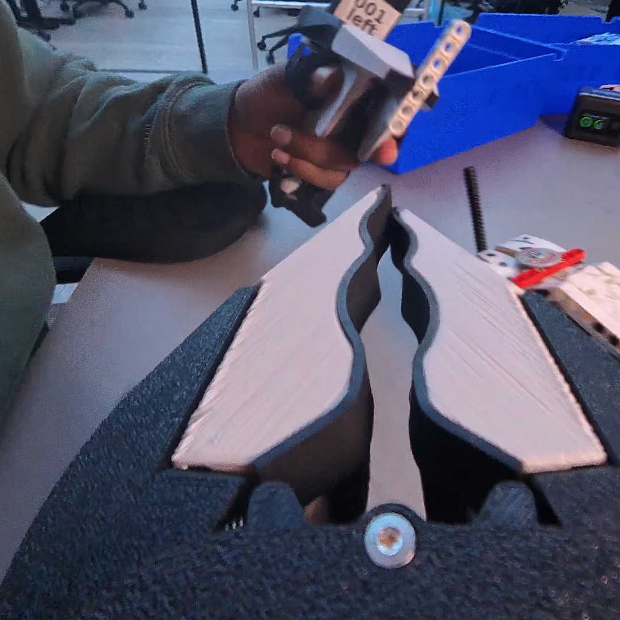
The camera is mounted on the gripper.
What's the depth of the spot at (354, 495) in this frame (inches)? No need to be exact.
9 in
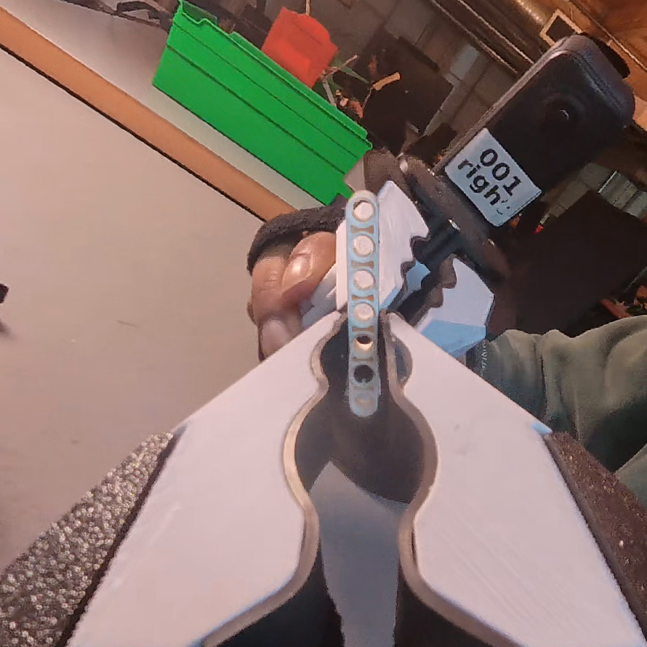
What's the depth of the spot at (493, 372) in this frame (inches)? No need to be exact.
18 in
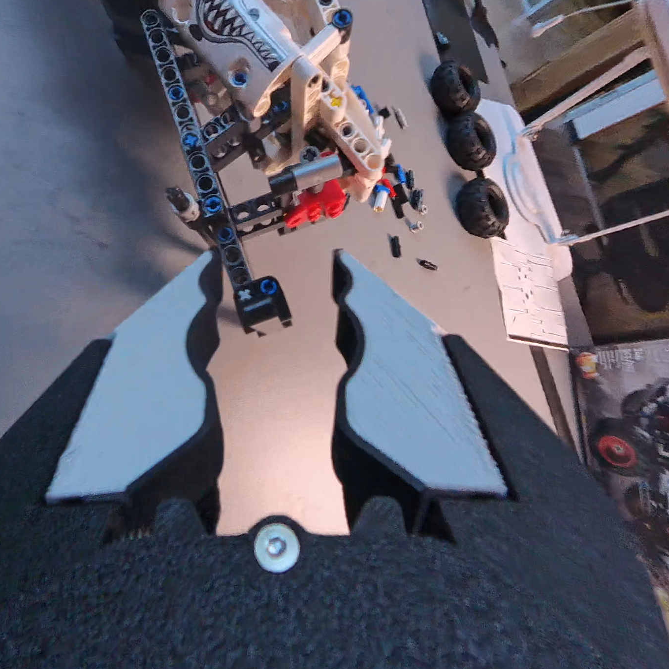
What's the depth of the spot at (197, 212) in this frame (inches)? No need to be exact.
5 in
